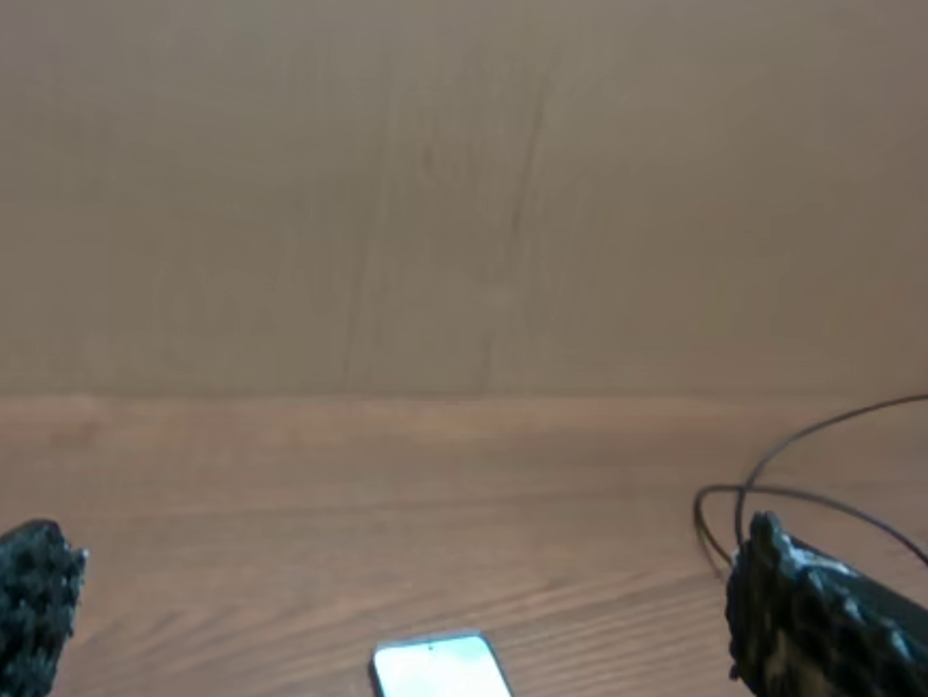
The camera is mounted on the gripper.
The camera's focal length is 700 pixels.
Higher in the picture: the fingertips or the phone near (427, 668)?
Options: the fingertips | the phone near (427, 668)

the fingertips

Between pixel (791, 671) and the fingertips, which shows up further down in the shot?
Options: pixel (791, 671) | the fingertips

pixel (791, 671)

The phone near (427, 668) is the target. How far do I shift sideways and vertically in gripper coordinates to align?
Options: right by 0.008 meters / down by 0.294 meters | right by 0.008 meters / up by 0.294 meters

right by 0.008 meters / down by 0.294 meters

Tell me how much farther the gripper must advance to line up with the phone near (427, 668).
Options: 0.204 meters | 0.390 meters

0.204 meters

